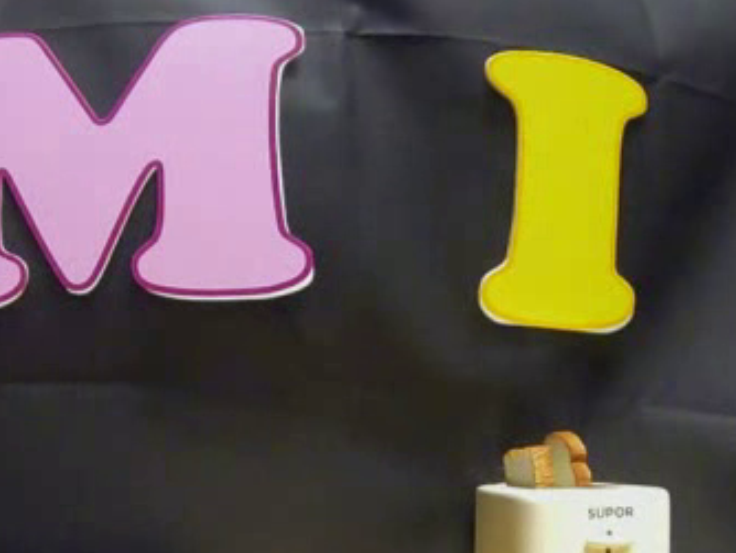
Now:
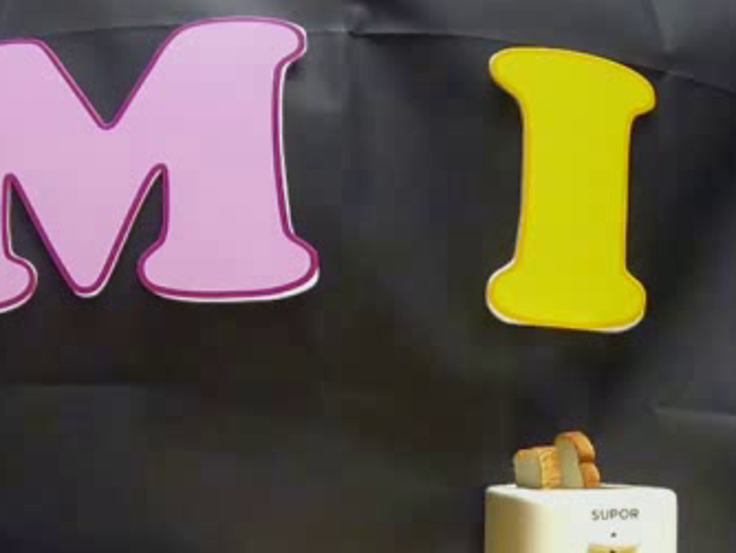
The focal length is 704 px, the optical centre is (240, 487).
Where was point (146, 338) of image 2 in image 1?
[140, 336]
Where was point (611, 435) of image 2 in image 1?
[601, 434]
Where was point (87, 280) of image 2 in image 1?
[79, 277]
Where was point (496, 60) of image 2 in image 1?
[492, 62]
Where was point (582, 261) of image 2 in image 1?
[574, 262]
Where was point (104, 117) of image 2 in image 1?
[99, 113]
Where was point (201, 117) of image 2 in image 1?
[197, 115]
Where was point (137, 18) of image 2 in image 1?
[133, 14]
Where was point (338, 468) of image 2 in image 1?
[330, 467]
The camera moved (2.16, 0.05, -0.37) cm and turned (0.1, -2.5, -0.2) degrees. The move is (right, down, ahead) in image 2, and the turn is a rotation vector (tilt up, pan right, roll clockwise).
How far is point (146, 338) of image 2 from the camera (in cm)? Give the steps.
In image 1: (140, 336)
Lens distortion: too large to triangulate
Depth by eye ≈ 61.2 cm
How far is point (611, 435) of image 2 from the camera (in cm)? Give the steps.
In image 1: (601, 434)
Lens distortion: too large to triangulate
Depth by eye ≈ 61.4 cm
